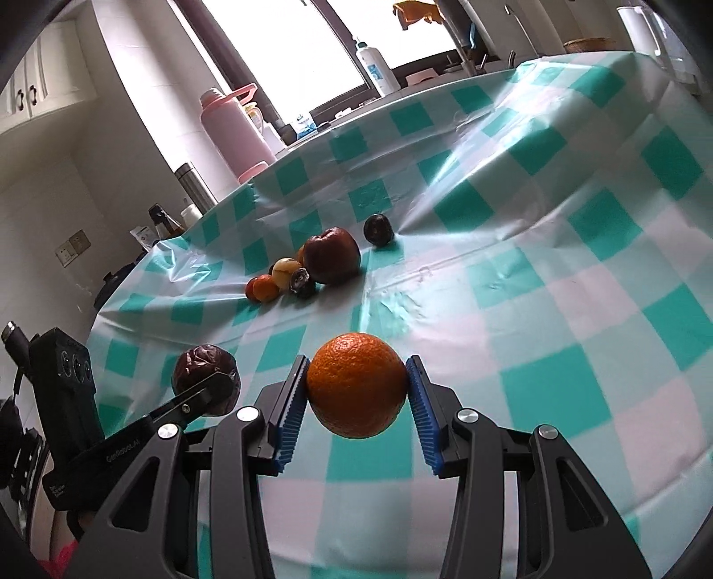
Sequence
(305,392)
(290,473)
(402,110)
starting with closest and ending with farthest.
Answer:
1. (305,392)
2. (290,473)
3. (402,110)

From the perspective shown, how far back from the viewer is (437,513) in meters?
0.100

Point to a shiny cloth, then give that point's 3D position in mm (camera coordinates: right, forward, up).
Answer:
(556, 248), at (169, 186, 40)

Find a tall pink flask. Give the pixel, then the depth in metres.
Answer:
(232,133), 0.587 metres

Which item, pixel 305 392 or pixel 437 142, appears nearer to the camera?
pixel 305 392

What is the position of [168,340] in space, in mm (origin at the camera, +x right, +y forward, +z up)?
(-312, 369, -72)

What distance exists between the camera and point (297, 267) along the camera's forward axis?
1.177ft

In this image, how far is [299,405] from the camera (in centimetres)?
9.5

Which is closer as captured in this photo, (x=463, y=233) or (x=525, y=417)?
(x=525, y=417)

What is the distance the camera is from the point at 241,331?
14.34 inches

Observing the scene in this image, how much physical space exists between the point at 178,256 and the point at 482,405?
58.6cm

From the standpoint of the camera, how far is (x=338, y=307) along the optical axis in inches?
11.37

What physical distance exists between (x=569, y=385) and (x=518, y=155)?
0.725ft

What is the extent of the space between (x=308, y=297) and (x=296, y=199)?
0.196 m

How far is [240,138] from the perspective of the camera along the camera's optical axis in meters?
0.600

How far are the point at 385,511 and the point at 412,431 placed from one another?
52mm

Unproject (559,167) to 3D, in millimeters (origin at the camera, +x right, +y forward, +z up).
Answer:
(188, 184, 121)

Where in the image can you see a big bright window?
(284, 48)

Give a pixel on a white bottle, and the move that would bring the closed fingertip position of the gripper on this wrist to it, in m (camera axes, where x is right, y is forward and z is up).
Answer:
(378, 67), offset (0.072, 0.607, 0.870)

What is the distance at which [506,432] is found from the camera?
2.78 inches

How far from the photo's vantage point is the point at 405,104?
1.212 ft
